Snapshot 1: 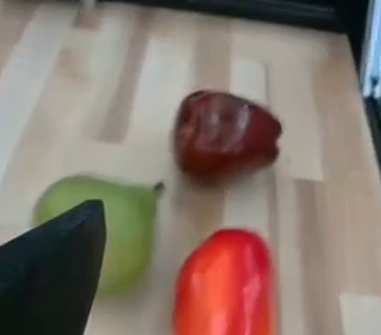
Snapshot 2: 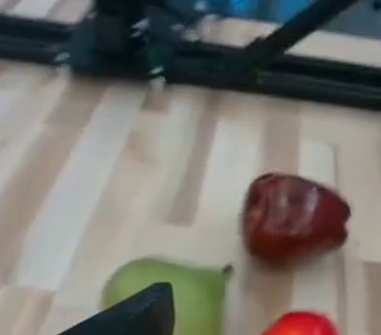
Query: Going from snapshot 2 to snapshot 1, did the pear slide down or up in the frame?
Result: up
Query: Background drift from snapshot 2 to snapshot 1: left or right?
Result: left
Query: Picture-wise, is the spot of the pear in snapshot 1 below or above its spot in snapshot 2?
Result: above
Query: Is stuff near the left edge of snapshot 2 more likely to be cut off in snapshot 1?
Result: yes
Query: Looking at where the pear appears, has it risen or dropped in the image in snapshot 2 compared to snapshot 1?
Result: dropped
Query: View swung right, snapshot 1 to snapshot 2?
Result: no
